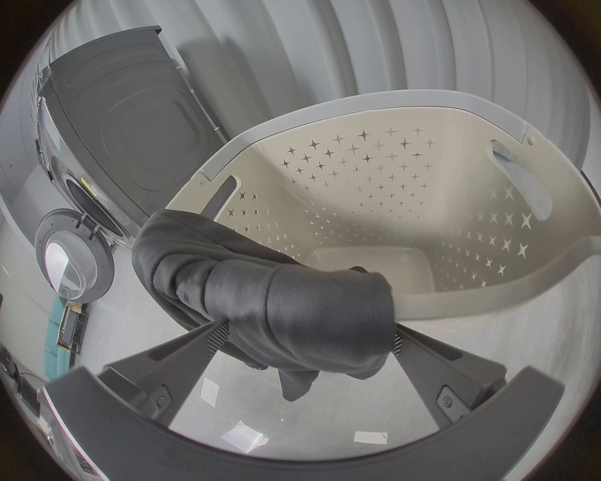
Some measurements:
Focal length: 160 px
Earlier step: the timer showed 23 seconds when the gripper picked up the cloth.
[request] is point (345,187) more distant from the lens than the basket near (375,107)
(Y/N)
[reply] Y.
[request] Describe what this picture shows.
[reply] A gripper holds a dark grey cloth at the edge of a cream laundry basket, with a front-loading machine with its door open at the left.
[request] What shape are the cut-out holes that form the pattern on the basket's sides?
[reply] Four-pointed stars
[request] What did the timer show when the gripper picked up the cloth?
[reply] 23 seconds
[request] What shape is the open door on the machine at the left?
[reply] Round
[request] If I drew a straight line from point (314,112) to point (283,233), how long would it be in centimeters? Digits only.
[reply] 24.4
